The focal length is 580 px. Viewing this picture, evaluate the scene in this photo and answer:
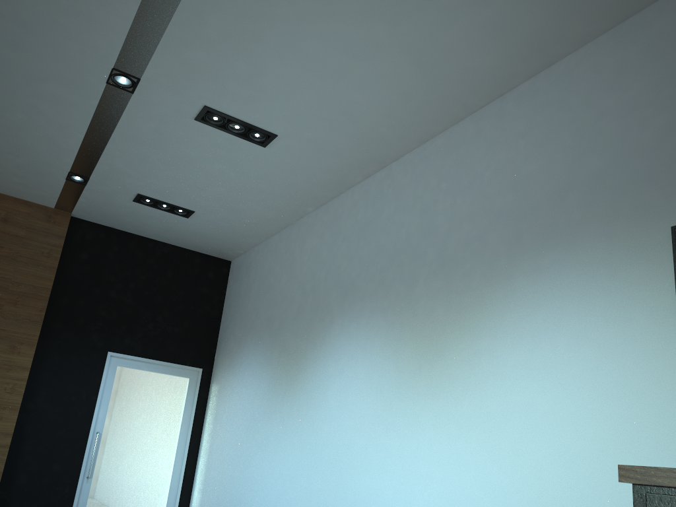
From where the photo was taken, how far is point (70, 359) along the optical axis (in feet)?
22.6

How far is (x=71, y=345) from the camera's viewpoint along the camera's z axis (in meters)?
6.91

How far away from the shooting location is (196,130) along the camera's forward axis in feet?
16.3

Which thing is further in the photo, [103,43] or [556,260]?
[103,43]

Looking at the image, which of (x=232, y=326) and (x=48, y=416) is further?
(x=232, y=326)

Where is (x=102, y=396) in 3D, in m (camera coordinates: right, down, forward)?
(-2.81, 1.38, 6.98)

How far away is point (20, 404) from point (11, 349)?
613 mm

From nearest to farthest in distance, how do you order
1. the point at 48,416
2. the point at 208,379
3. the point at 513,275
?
the point at 513,275
the point at 48,416
the point at 208,379

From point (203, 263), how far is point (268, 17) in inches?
189

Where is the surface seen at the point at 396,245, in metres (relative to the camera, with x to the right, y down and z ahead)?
(0.48, -0.28, 4.76)

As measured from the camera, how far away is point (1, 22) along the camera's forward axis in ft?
12.9

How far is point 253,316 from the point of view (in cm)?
700

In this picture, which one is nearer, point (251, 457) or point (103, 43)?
point (103, 43)

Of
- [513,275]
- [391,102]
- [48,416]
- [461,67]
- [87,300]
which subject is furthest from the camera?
[87,300]

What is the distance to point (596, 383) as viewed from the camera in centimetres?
292

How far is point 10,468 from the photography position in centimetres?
634

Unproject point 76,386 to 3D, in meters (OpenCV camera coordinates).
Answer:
(-3.06, 1.24, 6.85)

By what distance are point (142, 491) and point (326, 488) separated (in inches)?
130

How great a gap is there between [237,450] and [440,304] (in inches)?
135

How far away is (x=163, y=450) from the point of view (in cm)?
724

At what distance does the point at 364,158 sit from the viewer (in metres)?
5.11

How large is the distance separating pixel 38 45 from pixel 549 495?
14.3 feet

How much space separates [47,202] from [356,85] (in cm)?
449
